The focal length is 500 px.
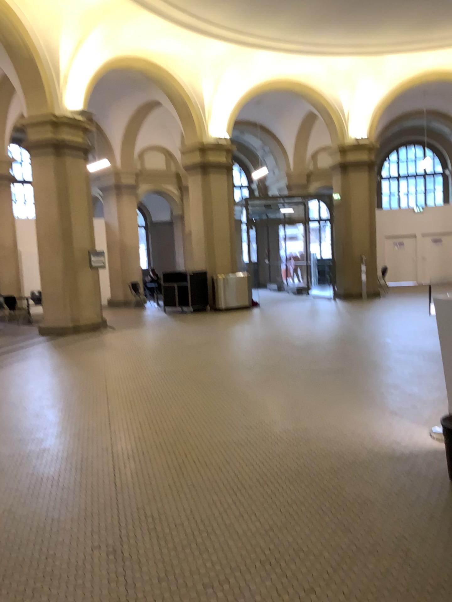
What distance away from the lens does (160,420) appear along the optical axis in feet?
15.5

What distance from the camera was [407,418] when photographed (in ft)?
14.6

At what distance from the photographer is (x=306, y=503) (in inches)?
121

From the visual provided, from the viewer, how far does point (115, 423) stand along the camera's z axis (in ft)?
15.4

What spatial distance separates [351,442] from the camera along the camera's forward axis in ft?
13.1

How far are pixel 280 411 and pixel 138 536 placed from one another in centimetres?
223

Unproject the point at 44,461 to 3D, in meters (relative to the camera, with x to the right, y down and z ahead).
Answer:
(-1.43, 1.27, 3.95)

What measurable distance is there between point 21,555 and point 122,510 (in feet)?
2.04

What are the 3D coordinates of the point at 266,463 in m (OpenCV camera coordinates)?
(0.29, 1.20, 3.68)

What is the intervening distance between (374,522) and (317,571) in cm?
54

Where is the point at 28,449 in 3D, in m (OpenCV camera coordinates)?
(-1.66, 1.25, 4.20)

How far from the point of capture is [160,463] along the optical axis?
3.79m

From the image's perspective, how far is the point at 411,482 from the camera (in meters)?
3.28

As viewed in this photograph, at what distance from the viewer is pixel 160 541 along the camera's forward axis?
275 centimetres

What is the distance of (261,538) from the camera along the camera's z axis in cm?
273
